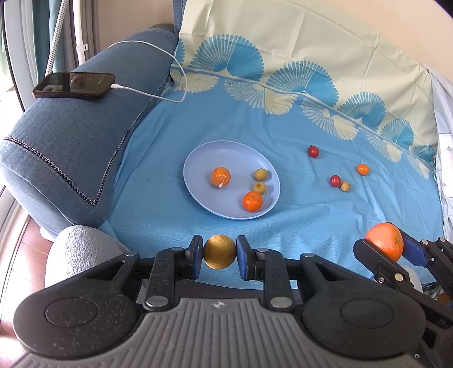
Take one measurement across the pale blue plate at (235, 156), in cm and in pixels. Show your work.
Actual span: about 19.5 cm
Opposite edges: (184, 161), (278, 198)
Span in pixels = sqrt((278 - 184)^2 + (198 - 161)^2) = 101 px
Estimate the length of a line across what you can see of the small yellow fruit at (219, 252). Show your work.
Actual span: about 2.3 cm
Opposite edges: (219, 234), (219, 269)
Span in pixels = 269 - 234 = 35 px
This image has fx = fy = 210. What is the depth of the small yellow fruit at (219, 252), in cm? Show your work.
Depth = focal length * actual span / span in pixels = 210 * 2.3 / 35 = 13.8 cm
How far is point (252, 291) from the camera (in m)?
0.310
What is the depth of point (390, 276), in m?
0.102
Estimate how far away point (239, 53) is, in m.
0.609
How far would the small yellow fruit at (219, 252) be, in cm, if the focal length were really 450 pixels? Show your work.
Depth = focal length * actual span / span in pixels = 450 * 2.3 / 35 = 29.6 cm
